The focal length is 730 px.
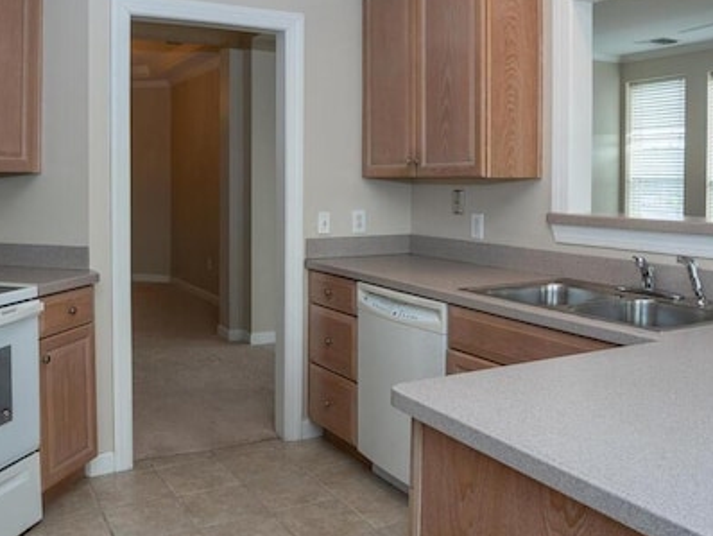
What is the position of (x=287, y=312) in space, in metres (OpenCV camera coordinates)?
(-0.33, 0.21, 3.52)

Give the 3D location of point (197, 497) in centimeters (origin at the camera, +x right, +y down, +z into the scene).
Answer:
(-63, 90, 296)

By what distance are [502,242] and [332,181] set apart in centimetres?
91

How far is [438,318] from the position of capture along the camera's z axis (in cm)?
266

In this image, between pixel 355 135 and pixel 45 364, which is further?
pixel 355 135

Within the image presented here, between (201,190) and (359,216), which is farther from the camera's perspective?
(201,190)

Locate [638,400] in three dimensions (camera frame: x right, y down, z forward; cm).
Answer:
(48, 22, 125)

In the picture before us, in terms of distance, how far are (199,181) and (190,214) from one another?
518 mm

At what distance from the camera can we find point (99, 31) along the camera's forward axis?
2.98 m

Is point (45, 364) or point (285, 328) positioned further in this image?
point (285, 328)

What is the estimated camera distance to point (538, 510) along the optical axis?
1.08 meters

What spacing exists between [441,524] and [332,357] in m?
2.10

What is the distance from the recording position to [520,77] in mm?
2917

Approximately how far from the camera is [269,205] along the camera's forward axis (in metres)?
5.48

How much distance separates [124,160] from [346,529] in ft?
5.71

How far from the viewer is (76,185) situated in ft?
10.0

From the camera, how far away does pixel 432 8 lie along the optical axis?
3077mm

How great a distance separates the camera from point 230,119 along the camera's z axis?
5630 millimetres

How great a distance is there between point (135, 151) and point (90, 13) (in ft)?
19.8

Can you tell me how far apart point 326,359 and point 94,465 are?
3.57 feet

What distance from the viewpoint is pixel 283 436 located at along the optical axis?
360 centimetres

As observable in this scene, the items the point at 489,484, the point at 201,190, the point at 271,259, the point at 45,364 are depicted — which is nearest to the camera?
the point at 489,484

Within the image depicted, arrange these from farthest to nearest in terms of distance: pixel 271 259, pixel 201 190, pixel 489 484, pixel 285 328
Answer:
1. pixel 201 190
2. pixel 271 259
3. pixel 285 328
4. pixel 489 484
